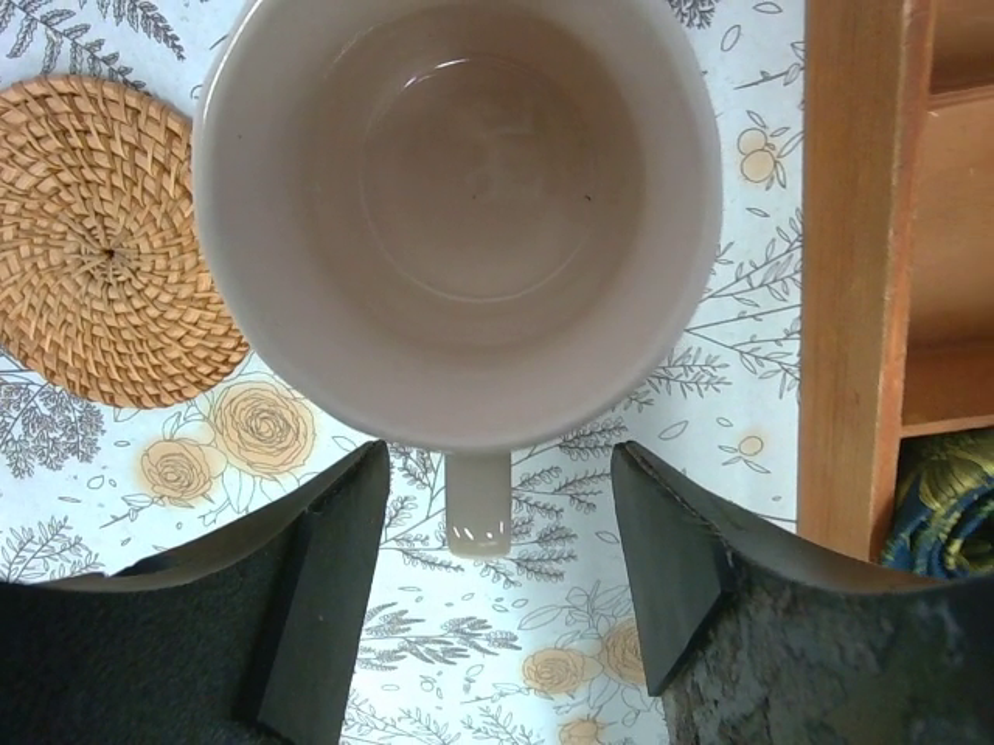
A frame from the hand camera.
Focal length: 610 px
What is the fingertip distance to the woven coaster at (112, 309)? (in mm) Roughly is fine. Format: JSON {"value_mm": 147}
